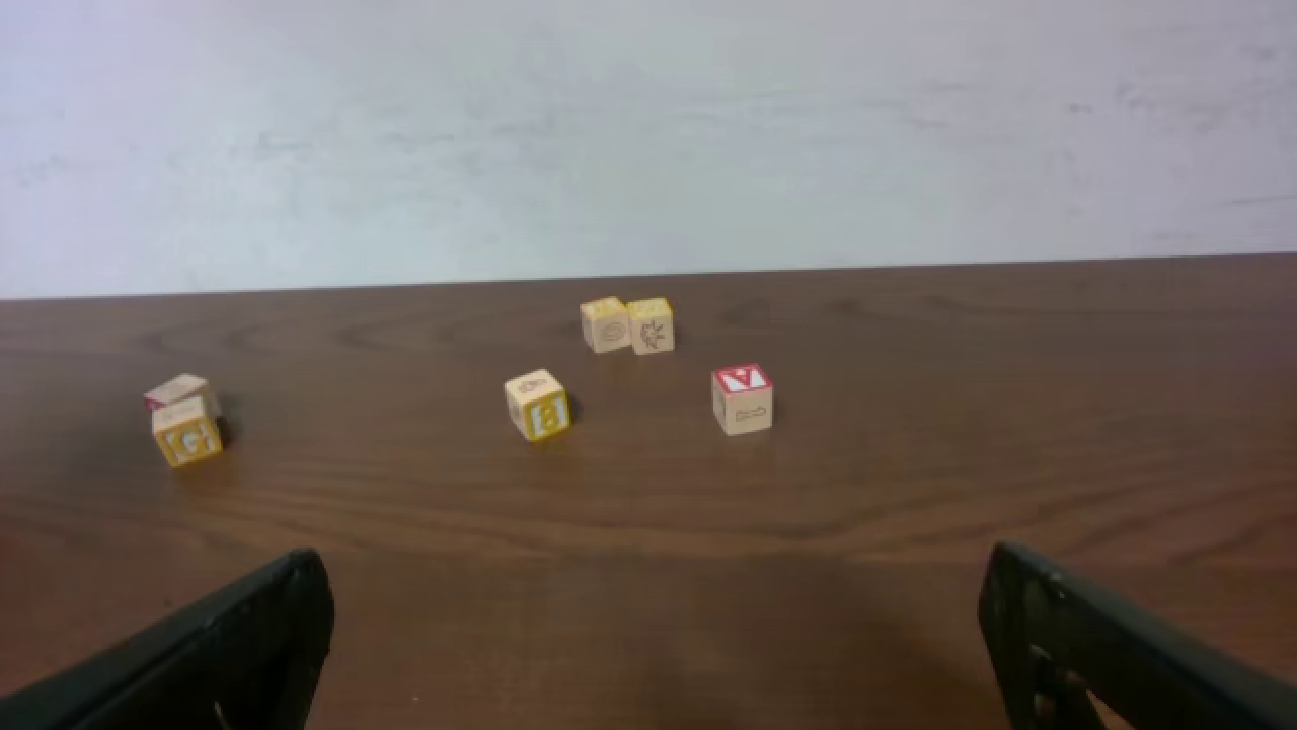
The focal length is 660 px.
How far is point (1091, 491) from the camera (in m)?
0.333
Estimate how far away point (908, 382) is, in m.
0.429
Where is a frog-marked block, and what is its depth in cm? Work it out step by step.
Location: (533, 392)
Edges: (528, 374), (548, 435)
Size in the image = sqrt((548 - 528)**2 + (435 - 374)**2) = 64 px
Actual size ~ 4.0 cm
Depth = focal length * actual size / size in the image = 660 * 4.0 / 64 = 41.2 cm
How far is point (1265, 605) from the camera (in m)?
0.271
